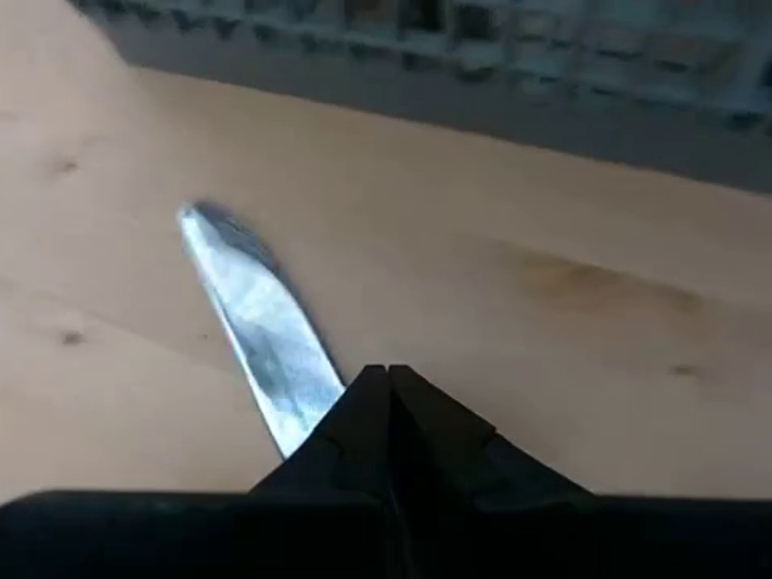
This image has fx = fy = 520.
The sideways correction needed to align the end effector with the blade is 2.5 centimeters to the left.
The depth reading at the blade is 12.0 centimeters.
